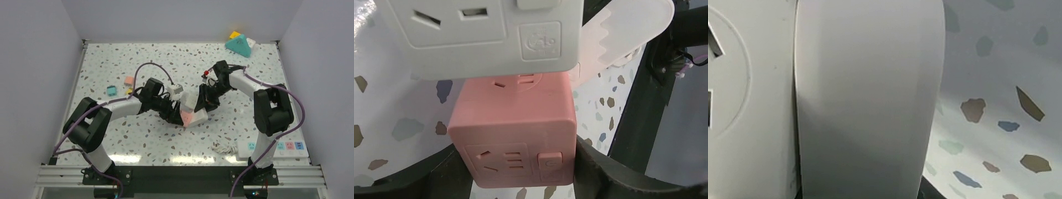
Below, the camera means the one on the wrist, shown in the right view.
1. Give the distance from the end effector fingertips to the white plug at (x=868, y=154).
5.4 cm
